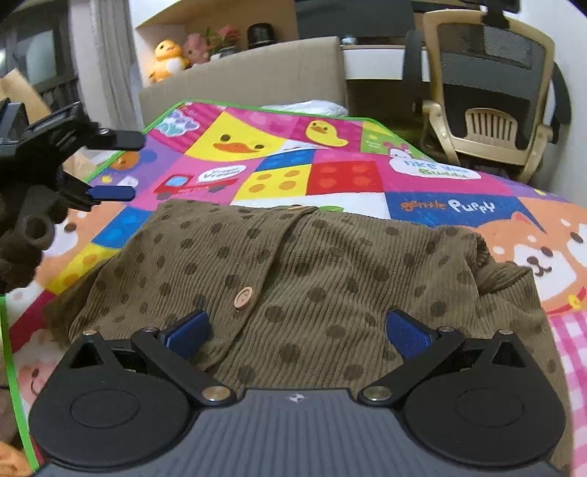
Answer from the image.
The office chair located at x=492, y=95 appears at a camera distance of 0.626 meters.
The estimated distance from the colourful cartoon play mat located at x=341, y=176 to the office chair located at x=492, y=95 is 0.753 meters.
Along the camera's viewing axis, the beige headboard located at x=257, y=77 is 1.177 meters out.
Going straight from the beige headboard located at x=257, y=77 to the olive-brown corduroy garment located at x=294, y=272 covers 1.351 meters.
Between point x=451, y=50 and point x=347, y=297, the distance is 0.935 meters.
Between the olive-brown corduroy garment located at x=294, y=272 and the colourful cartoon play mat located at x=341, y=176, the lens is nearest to the olive-brown corduroy garment.
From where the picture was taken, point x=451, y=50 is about 0.607 meters away.
